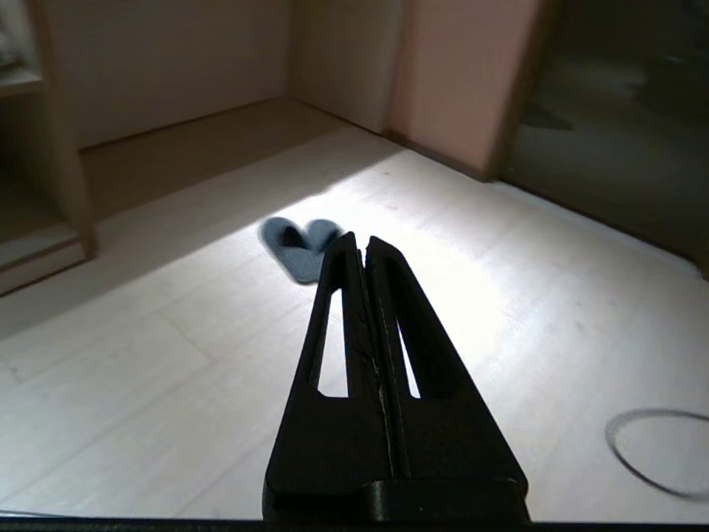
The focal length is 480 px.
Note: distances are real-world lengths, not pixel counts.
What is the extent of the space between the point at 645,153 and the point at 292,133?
3.804ft

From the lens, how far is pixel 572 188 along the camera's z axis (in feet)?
5.265

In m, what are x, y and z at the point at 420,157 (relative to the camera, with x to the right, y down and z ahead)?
(0.245, -0.405, 1.796)

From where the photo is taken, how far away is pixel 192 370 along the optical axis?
0.910 meters

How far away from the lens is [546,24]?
56.07 inches

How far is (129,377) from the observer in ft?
2.861

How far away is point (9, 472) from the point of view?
0.705 m

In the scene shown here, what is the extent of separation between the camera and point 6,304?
0.964m

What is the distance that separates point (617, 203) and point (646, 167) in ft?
0.452

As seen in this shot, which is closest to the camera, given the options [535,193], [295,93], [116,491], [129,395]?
[116,491]

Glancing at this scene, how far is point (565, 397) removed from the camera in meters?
1.000

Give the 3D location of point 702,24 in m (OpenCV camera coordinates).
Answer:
(0.871, -0.607, 1.237)

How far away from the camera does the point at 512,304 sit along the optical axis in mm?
1221

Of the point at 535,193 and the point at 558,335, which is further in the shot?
the point at 535,193

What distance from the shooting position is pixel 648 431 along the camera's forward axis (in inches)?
37.92

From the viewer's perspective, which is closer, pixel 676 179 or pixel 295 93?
pixel 676 179

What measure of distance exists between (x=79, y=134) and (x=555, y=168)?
5.101 ft

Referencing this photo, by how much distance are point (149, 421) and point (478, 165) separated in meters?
1.363

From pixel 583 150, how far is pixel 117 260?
140.2cm

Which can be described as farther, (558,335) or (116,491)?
(558,335)

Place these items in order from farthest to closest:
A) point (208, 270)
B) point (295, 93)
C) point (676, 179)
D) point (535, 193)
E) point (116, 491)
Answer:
point (295, 93)
point (535, 193)
point (676, 179)
point (208, 270)
point (116, 491)

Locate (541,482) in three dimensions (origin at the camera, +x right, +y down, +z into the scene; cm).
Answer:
(32.2, 37.4, 83.3)

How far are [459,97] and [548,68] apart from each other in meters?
0.289
